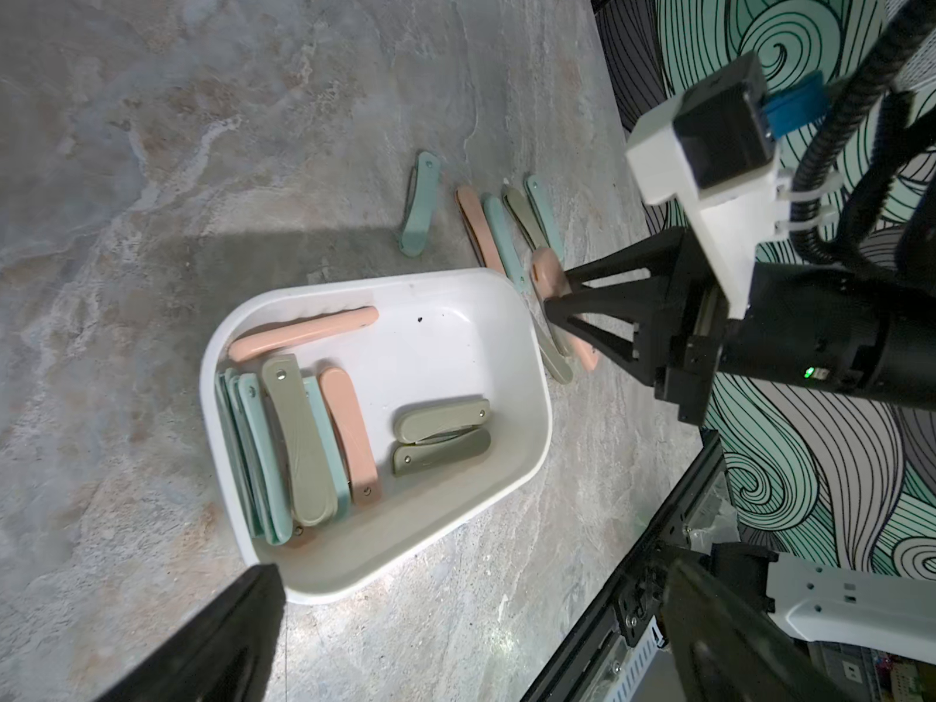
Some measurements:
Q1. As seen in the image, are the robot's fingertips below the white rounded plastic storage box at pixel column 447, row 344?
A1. yes

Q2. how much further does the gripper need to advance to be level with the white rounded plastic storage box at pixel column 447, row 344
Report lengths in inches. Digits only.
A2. 10

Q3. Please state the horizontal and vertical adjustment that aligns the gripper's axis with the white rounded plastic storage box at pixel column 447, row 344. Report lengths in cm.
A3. left 2, down 6

